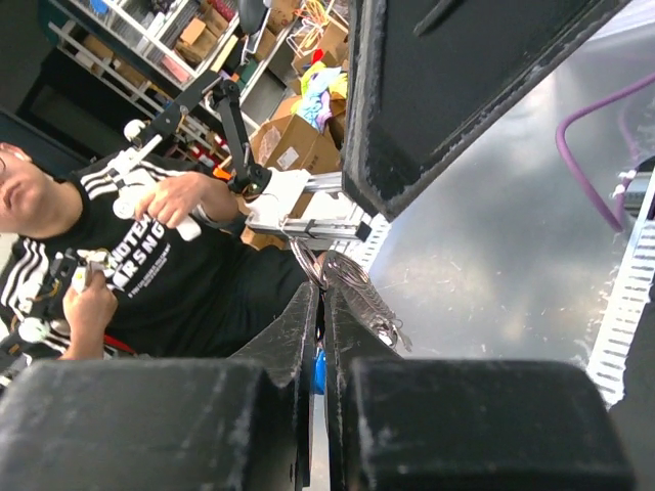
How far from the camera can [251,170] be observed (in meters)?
0.85

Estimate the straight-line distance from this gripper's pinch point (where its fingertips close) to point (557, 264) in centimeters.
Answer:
37.6

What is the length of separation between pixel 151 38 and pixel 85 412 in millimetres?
3431

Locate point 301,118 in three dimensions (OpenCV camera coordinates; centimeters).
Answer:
(-15.8, -72.7, 229.3)

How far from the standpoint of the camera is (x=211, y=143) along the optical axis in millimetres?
3903

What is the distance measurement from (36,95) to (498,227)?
414.4cm

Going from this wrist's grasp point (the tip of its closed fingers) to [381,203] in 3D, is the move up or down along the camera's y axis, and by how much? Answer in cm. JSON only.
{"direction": "up", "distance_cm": 2.7}

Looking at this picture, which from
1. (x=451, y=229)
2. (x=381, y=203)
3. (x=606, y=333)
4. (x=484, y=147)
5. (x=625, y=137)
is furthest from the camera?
(x=484, y=147)

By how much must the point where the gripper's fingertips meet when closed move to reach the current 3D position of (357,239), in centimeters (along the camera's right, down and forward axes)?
(5.1, -2.7, 53.1)

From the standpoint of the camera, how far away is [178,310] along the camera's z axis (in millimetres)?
820

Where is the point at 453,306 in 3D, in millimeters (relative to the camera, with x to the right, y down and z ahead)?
(154, 76, 495)

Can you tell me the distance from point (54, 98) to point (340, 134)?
2.71 meters

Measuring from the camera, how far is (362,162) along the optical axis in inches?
3.21

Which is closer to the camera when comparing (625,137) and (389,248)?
(625,137)

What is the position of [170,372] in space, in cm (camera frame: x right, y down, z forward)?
(-1.3, 1.1, 3.4)

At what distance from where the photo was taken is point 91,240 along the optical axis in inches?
28.99

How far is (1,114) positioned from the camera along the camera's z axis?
3.18 m

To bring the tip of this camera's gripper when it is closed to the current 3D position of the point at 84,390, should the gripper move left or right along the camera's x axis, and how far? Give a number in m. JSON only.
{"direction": "left", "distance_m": 0.017}

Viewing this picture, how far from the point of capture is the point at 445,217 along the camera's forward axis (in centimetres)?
58.2

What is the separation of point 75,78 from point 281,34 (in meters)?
1.89

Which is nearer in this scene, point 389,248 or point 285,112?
point 389,248

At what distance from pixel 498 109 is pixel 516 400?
67 millimetres

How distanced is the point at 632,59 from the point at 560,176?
0.585 feet

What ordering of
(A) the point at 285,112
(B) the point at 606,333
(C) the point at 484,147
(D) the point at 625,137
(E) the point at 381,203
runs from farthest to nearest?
(A) the point at 285,112
(C) the point at 484,147
(D) the point at 625,137
(B) the point at 606,333
(E) the point at 381,203

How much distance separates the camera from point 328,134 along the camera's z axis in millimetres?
2464

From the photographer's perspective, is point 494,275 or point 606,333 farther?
point 494,275

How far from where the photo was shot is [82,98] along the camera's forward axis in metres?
3.57
